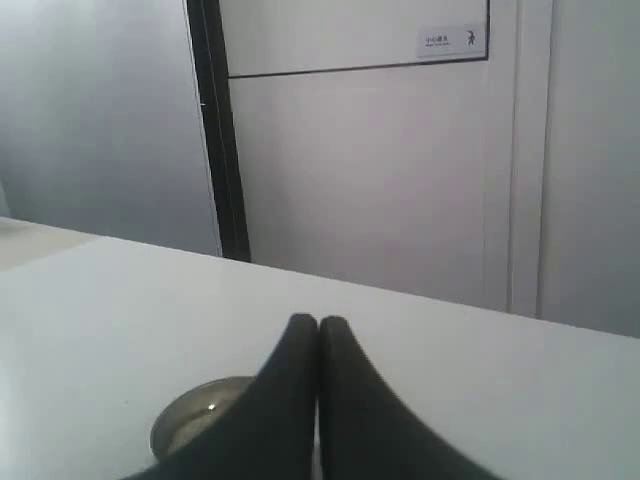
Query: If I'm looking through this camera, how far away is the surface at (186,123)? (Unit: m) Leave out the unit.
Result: 1.50
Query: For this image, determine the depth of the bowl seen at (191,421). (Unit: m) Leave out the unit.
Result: 0.50
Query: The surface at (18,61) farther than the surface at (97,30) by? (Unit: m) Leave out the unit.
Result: 0.24
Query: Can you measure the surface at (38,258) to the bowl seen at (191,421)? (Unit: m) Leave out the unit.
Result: 0.81
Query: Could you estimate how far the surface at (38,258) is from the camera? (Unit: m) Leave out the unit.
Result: 1.12
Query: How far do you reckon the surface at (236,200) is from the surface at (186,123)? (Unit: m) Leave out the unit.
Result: 0.28
